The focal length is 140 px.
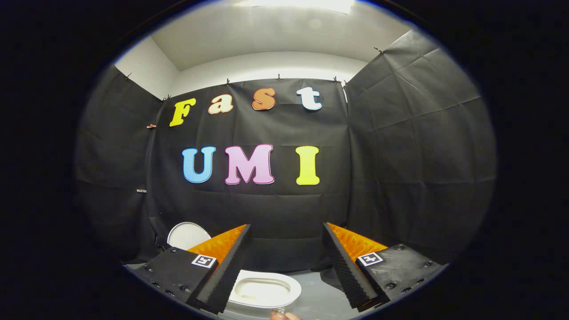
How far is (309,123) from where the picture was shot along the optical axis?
3.562 feet

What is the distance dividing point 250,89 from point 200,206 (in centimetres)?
125.2

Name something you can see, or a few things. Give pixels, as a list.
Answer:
- white oval lid (186, 234)

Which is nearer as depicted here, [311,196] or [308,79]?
[311,196]

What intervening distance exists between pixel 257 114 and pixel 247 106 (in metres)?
0.139

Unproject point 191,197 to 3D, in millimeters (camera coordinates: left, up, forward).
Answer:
(818, -336, 966)

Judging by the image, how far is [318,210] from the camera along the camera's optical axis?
3.256ft

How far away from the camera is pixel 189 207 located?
3.137 ft

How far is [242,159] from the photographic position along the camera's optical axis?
1.019 metres

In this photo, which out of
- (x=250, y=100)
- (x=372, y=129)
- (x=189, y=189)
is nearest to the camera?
(x=372, y=129)

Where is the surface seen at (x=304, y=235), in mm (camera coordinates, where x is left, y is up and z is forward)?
(-122, -651, 974)

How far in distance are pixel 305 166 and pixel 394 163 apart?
24.00 inches

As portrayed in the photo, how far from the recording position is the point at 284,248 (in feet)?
3.138

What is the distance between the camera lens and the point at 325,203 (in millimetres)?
998

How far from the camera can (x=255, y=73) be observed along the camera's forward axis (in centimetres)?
124.7

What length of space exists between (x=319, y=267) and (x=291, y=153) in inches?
48.68

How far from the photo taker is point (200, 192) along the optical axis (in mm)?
976

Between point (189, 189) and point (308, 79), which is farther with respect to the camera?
point (308, 79)
